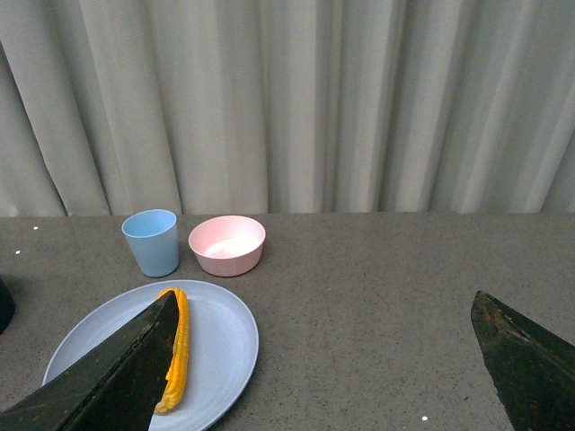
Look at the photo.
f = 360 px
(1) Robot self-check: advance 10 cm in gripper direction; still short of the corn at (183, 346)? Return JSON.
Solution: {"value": true}
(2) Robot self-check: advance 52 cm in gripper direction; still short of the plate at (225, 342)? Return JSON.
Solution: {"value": false}
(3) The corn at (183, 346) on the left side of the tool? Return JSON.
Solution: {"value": true}
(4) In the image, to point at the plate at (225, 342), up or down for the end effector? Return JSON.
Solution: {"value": "down"}
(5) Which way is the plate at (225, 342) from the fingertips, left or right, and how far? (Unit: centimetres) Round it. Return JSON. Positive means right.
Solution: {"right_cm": -8}
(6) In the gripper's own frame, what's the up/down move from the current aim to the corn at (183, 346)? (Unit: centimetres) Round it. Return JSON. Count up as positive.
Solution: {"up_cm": -25}
